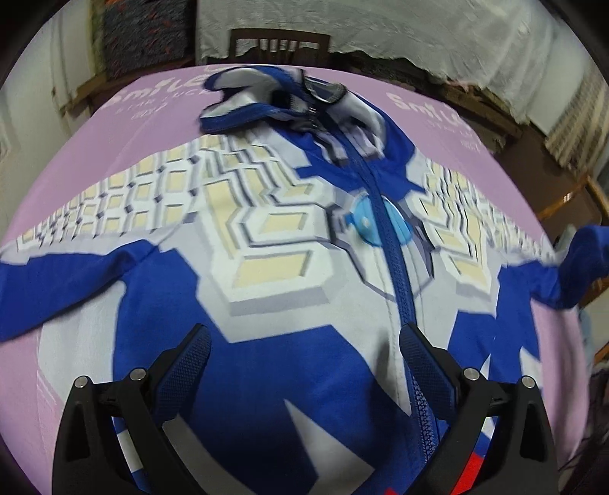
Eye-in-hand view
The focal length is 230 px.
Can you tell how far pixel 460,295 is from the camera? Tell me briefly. It's 15.5 cm away.
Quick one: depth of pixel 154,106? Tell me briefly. It's 25.7 cm away.
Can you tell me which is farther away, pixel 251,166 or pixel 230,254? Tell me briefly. Pixel 251,166 is deeper.
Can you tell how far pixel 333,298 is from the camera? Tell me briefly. Roughly 13.8 cm.
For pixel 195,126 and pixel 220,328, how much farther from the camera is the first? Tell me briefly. It's 11.2 cm farther away.
